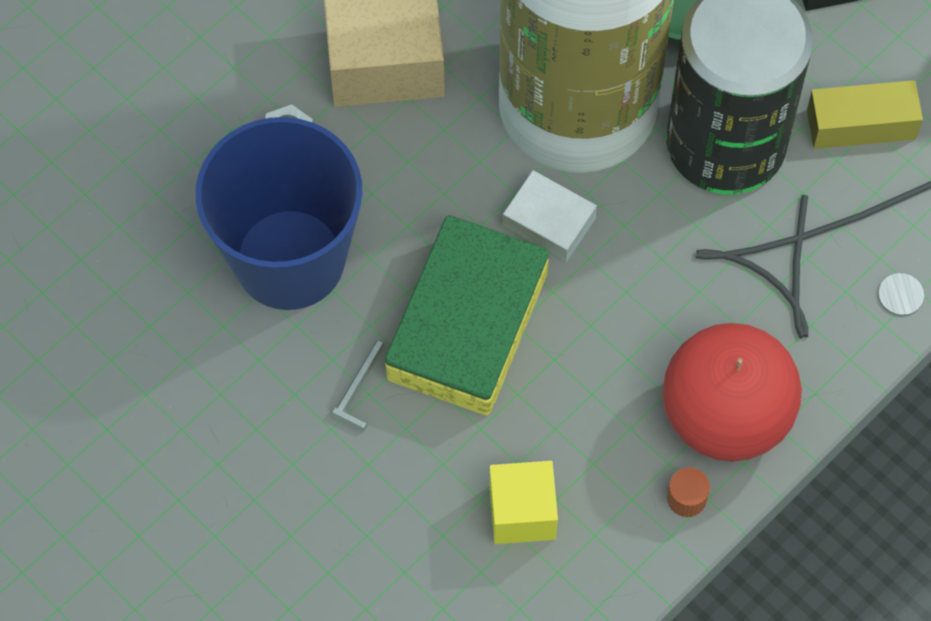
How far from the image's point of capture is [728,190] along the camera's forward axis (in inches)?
53.89

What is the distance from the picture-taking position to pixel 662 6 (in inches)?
49.40

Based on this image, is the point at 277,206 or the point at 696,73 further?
the point at 277,206

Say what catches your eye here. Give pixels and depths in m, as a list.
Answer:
- box [384,50]: 1.366 m
- hex key [355,388]: 1.329 m

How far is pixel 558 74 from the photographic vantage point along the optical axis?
128.8 centimetres

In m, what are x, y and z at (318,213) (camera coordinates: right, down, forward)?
(-0.079, -0.052, 1.364)

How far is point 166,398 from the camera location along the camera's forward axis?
4.372 ft

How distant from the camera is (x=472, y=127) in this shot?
139.6 centimetres

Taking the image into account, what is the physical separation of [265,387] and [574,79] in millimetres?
230

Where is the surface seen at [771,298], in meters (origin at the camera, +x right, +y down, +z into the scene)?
(0.163, -0.006, 1.354)

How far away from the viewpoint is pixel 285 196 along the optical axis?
1.359 m

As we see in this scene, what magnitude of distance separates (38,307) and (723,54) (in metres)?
0.387

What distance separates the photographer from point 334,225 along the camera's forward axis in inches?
53.41

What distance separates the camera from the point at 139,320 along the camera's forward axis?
4.430ft

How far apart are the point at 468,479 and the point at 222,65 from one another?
0.279 m

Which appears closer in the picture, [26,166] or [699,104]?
[699,104]

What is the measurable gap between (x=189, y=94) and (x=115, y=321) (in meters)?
0.141

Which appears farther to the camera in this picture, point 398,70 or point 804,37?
point 398,70
